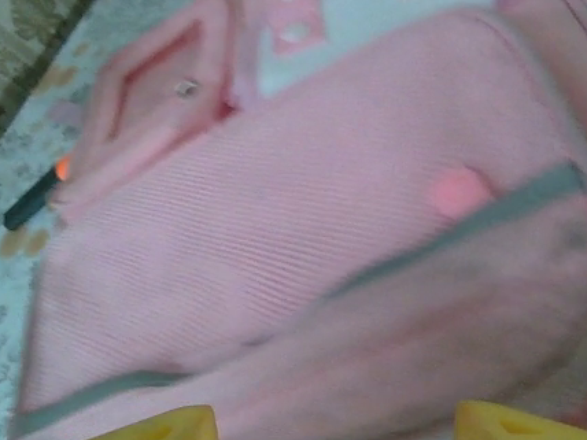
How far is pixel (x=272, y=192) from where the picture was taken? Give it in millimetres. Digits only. 193
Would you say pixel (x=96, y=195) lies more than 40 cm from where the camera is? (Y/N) N
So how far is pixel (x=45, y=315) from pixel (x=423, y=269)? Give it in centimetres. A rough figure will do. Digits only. 17
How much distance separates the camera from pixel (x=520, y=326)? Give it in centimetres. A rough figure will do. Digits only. 12
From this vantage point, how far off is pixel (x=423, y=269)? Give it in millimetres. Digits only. 140
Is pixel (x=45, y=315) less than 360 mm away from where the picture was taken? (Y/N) Y
